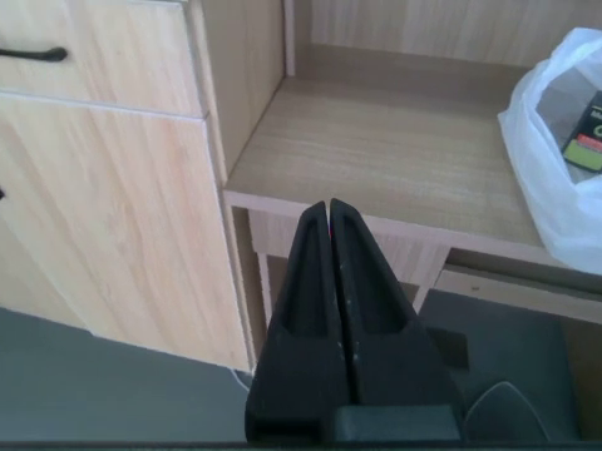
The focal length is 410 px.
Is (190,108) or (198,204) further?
(198,204)

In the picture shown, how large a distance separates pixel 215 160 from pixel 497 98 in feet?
1.526

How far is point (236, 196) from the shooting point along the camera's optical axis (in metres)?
0.514

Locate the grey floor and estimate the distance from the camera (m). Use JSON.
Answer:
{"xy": [11, 376], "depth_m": 0.936}

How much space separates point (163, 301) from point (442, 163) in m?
0.532

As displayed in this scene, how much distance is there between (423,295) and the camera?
61.1 cm

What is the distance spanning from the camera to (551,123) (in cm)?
57.4

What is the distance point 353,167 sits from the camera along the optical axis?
54.9 cm

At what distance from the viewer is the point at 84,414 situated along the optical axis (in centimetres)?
88.4

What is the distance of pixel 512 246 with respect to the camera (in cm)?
47.8

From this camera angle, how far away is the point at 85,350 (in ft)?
3.213

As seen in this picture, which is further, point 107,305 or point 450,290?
point 107,305

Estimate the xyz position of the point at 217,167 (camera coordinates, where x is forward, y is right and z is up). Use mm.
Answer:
(498, -103, 71)

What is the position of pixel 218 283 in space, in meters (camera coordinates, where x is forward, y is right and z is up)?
(0.662, -0.135, -0.096)

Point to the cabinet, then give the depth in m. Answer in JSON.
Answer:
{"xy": [74, 149], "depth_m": 0.509}

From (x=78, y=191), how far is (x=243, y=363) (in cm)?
50.0

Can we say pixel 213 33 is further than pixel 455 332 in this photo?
No

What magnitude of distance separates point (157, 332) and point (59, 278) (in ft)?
0.722

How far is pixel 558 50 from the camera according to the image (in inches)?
20.10
